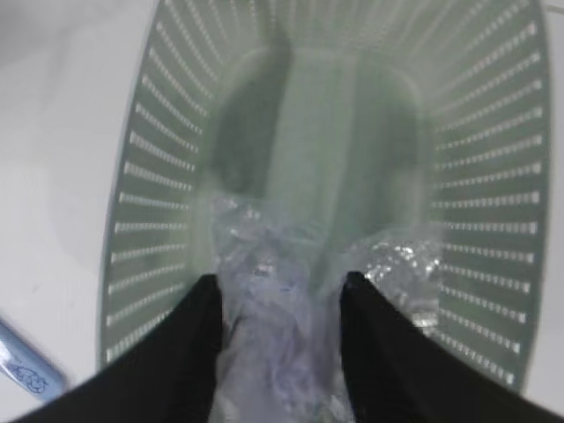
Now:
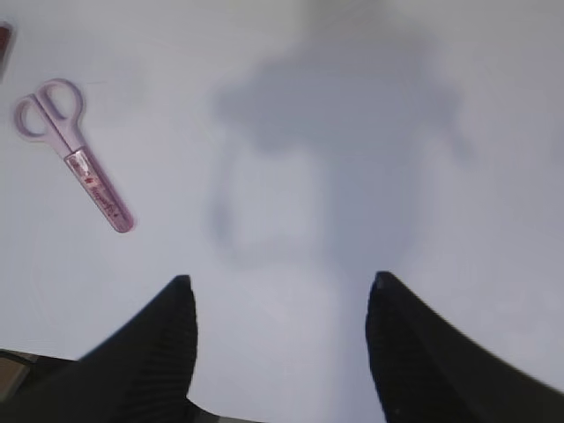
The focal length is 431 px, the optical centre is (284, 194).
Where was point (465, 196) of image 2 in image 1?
out of view
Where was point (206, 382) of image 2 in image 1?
out of view
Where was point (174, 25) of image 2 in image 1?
out of view
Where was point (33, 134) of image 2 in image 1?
out of view
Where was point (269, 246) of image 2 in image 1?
out of view
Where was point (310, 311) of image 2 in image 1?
out of view
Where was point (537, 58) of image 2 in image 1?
out of view
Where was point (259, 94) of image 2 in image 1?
out of view
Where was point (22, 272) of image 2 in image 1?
out of view
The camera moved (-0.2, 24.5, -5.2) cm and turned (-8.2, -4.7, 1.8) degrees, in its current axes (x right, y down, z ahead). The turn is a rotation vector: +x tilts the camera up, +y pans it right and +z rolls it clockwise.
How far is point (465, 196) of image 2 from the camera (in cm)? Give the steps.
In image 1: out of view, so can't triangulate
Depth by eye ≈ 31.0 cm
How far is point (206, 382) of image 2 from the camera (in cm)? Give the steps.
In image 1: out of view, so can't triangulate
Depth by eye ≈ 32.9 cm
